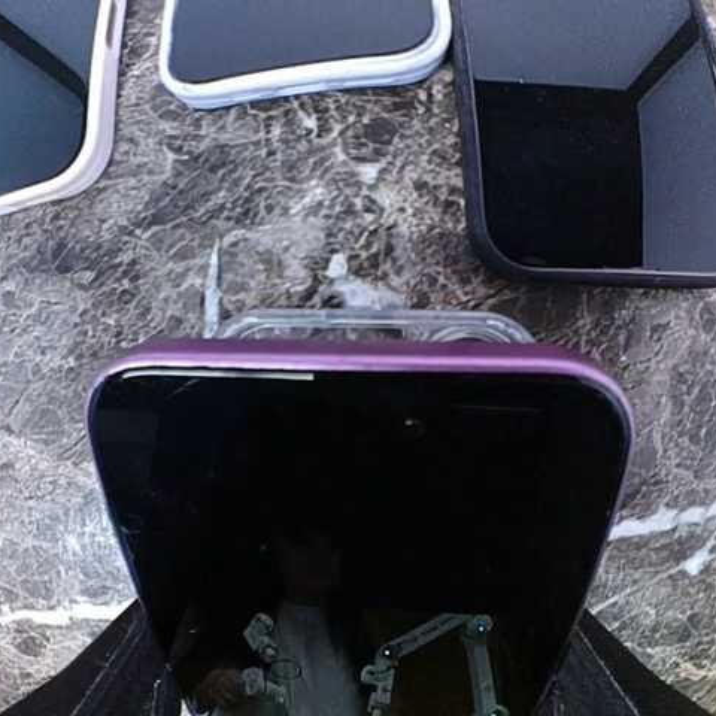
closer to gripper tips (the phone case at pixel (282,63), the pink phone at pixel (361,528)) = pink phone
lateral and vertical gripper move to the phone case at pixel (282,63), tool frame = left 1.8 cm / up 10.5 cm
